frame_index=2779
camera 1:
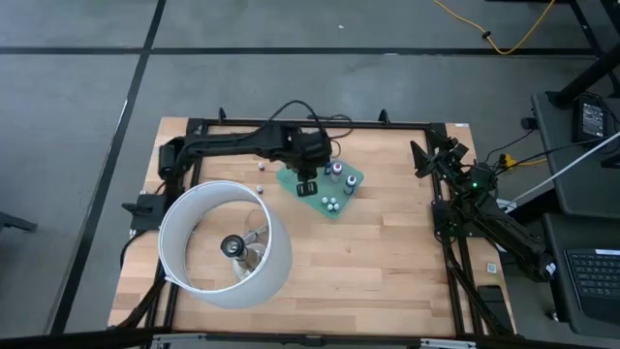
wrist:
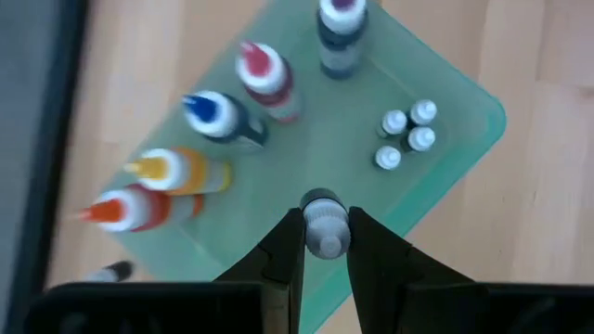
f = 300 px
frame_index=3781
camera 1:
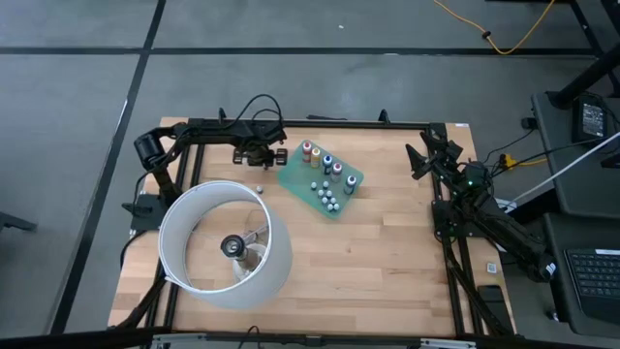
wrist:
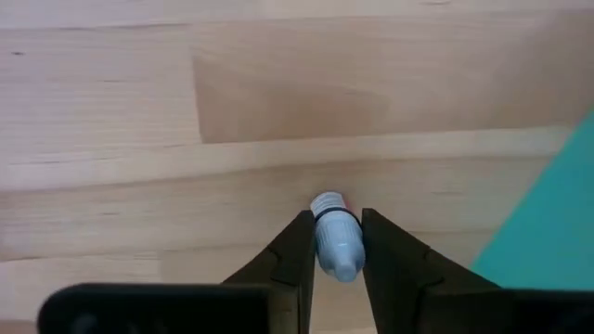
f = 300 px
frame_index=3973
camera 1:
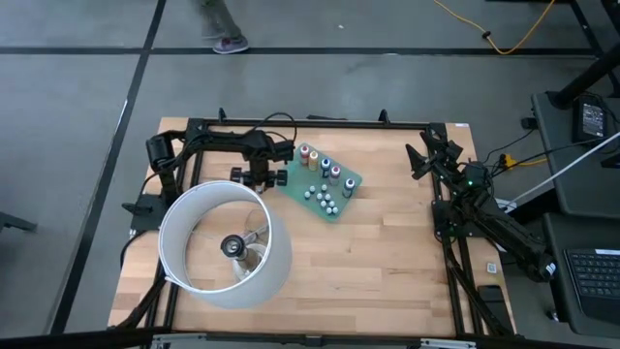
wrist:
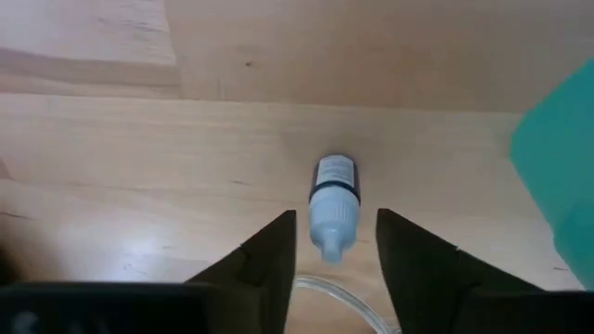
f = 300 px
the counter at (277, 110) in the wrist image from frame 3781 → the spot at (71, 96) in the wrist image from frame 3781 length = 3.2 inches
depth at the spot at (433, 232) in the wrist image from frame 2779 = 10.3 inches
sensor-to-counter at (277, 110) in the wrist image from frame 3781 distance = 4.9 inches
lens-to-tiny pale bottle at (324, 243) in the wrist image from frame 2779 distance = 3.7 inches
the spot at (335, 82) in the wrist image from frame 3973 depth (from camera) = 4.4 inches
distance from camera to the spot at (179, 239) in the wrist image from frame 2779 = 11.3 inches
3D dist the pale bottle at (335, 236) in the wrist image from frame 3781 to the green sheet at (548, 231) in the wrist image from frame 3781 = 4.9 inches
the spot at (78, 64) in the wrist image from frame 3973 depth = 4.7 inches
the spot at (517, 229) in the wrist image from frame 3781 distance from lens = 5.7 inches
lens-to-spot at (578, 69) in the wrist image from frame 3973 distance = 3.9 inches
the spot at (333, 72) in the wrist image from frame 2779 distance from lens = 10.2 inches
